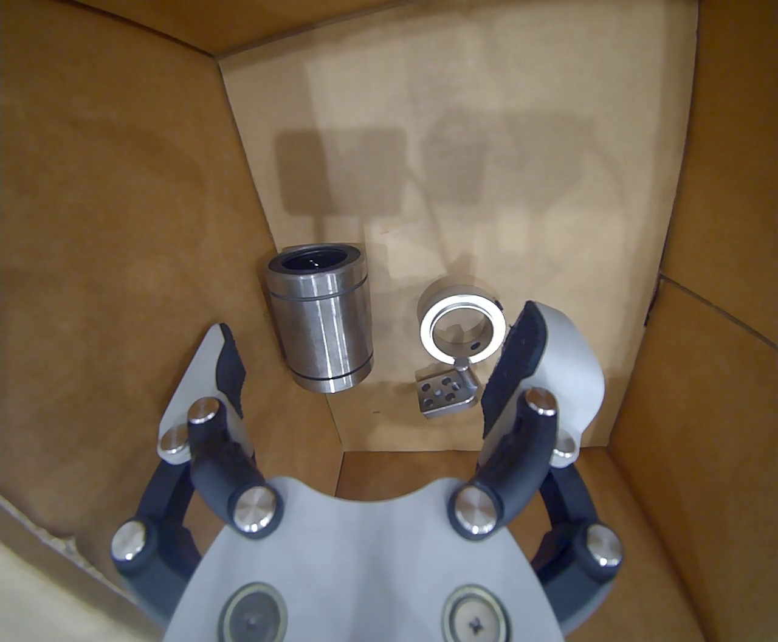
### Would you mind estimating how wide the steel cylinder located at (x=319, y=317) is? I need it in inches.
around 1.9 inches

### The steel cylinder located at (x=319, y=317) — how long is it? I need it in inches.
around 3.2 inches

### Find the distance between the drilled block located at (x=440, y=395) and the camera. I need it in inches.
around 7.6 inches

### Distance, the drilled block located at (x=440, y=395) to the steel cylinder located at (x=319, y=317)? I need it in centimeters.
around 10.5 centimeters

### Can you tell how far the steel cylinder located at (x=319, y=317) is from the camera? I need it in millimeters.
around 134 millimeters

